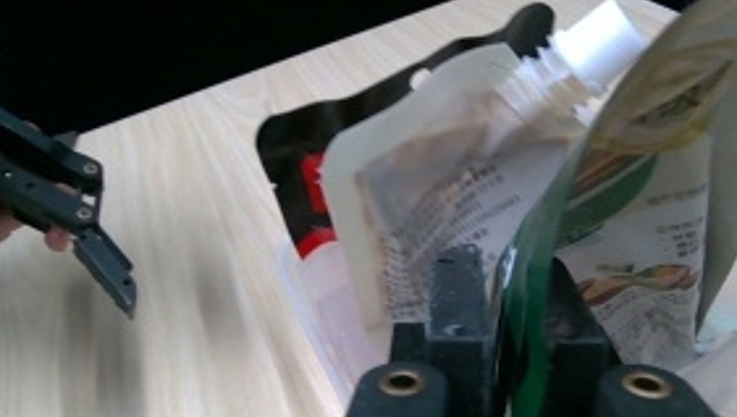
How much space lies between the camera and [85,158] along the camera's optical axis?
284 millimetres

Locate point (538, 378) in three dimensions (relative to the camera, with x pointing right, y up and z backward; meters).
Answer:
(0.023, -0.023, -0.073)

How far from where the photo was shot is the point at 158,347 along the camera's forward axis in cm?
31.6

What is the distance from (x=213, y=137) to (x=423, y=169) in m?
0.35

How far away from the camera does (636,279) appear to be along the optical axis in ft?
0.45

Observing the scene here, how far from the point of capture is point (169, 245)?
38.1 centimetres

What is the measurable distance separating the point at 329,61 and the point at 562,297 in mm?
477

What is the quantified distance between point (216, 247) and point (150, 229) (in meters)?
0.06

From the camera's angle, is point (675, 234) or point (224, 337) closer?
point (675, 234)

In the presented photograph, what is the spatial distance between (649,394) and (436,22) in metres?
0.52

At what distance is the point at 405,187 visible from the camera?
145 mm

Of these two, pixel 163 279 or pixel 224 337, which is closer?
pixel 224 337

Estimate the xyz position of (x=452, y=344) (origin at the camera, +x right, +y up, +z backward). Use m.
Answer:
(0.011, -0.018, -0.074)

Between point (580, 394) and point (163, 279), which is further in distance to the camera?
point (163, 279)

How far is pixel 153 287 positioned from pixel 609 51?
299mm

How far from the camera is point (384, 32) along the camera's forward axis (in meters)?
0.56

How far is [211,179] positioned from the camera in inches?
16.82

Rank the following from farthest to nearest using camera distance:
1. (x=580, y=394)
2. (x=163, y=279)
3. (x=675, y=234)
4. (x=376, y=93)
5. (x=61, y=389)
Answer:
(x=163, y=279)
(x=61, y=389)
(x=376, y=93)
(x=675, y=234)
(x=580, y=394)

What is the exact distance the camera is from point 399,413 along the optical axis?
0.06 meters

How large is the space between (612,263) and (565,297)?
6.0 centimetres

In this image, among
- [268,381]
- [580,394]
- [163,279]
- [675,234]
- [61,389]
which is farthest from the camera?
[163,279]

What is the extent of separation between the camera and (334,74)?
1.680 ft

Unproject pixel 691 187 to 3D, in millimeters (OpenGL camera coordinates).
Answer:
(67, 5, -112)
